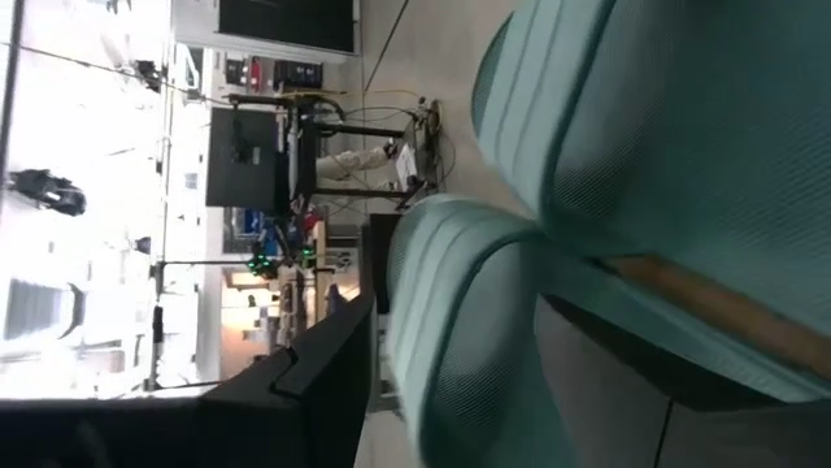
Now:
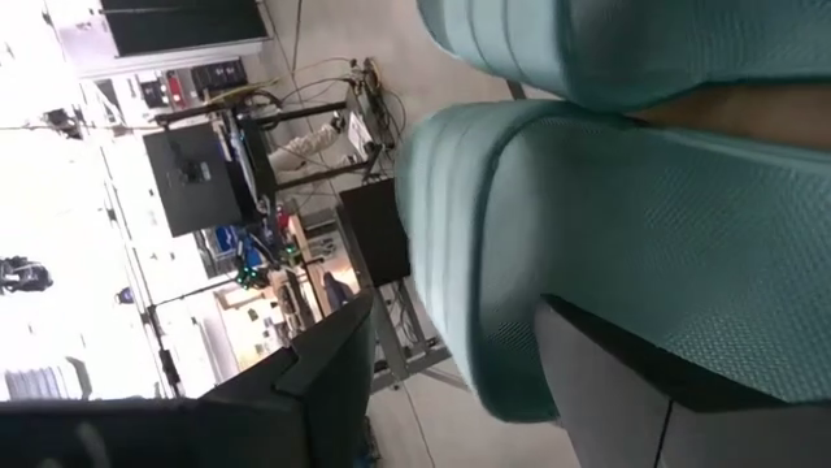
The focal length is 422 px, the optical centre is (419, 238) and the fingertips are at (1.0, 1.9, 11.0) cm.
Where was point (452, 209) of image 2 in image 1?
[435, 294]
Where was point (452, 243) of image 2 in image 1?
[427, 321]
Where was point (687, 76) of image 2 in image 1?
[633, 245]
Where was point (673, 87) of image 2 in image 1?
[621, 249]
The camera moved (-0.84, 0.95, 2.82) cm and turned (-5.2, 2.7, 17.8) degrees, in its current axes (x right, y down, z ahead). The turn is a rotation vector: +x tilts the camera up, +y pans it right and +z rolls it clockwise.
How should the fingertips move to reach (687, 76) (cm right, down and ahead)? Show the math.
Same point in image 1: (633, 245)
Lens distortion: small
With the camera's turn undone = (633, 245) rotated by (5.2, -2.7, -17.8) degrees = (597, 146)
Disparity in x = 597 - 687 = -90 px
Pixels from centre = 597 - 419 = 178 px
Depth = (focal length × move right - pixels from centre × move ahead) / disparity = (422 × (-0.84) - 178 × 2.82) / (-90) = (-354.48 - 501.96) / (-90) = -856.44 / (-90) = 9.5 cm
Right of the camera = (x - centre x) × depth / focal length = (687 - 419) × 9.5 / 422 = 6.0 cm
Down from the camera = (y - centre y) × depth / focal length = (76 - 238) × 9.5 / 422 = -3.6 cm
Offset = (right, down, depth) - fingertips = (6.0, -3.6, 9.5) - (1.0, 1.9, 11.0) = (5.0, -5.5, -1.5) cm
Between the fingers? no
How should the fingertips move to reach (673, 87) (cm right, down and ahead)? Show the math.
Same point in image 1: (621, 249)
Lens distortion: small
With the camera's turn undone = (621, 249) rotated by (5.2, -2.7, -17.8) degrees = (587, 153)
Disparity in x = 587 - 673 = -86 px
Pixels from centre = 587 - 419 = 168 px
Depth = (focal length × move right - pixels from centre × move ahead) / disparity = (422 × (-0.84) - 168 × 2.82) / (-86) = (-354.48 - 473.76) / (-86) = -828.24 / (-86) = 9.6 cm
Right of the camera = (x - centre x) × depth / focal length = (673 - 419) × 9.6 / 422 = 5.8 cm
Down from the camera = (y - centre y) × depth / focal length = (87 - 238) × 9.6 / 422 = -3.4 cm
Offset = (right, down, depth) - fingertips = (5.8, -3.4, 9.6) - (1.0, 1.9, 11.0) = (4.8, -5.3, -1.4) cm
Between the fingers? no
